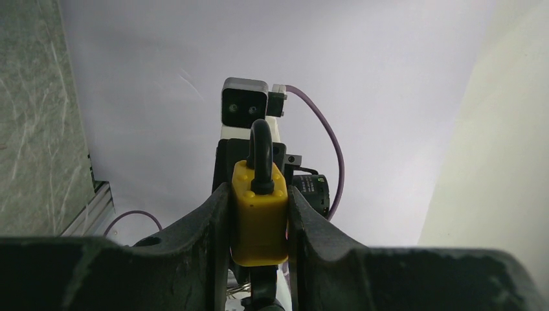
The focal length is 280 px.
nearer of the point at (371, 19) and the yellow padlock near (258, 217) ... the yellow padlock near (258, 217)
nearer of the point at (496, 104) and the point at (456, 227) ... the point at (496, 104)
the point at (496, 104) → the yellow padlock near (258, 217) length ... 95.8 cm
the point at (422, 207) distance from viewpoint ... 80.6 cm
